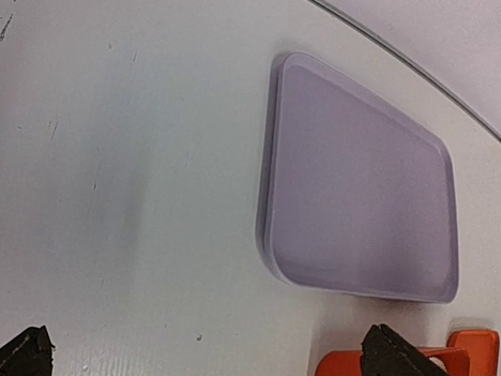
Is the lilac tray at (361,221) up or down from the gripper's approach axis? down
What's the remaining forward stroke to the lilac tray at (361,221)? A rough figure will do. approximately 21 centimetres
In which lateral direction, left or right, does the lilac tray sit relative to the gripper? right
